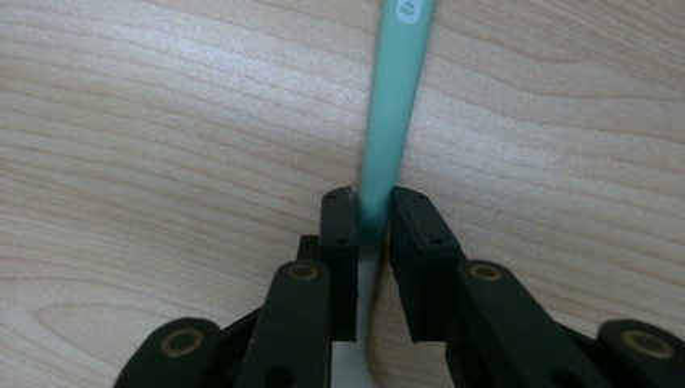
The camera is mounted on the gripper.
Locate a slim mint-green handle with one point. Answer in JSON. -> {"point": [395, 97]}
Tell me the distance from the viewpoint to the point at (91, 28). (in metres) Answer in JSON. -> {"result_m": 0.107}
